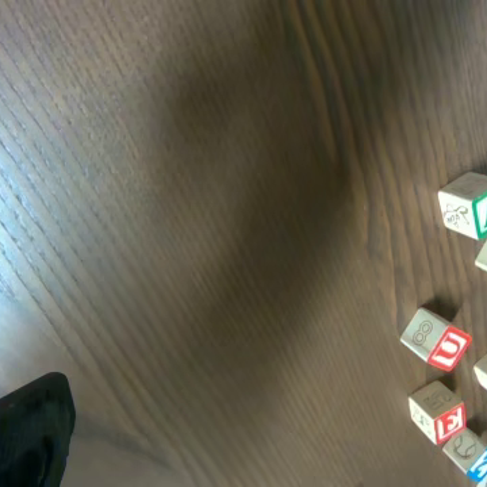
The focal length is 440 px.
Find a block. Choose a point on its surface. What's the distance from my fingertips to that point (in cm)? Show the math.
Where the fingertips would meet: pixel (275, 400), depth ≈ 9.5 cm
Block: pixel (474, 196), depth ≈ 27.5 cm
Forward = object depth - fingertip depth = 27.5 - 9.5 = 18.0 cm
Right of the fingertips ≈ 12.3 cm
Down from the fingertips ≈ -6.4 cm
Straight-line distance = √(forward² + right² + down²) = √(18.0² + 12.3² + (-6.4)²) = 22.7 cm
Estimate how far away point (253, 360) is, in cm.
28.3
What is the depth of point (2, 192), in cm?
19.7
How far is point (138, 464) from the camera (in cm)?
27.5
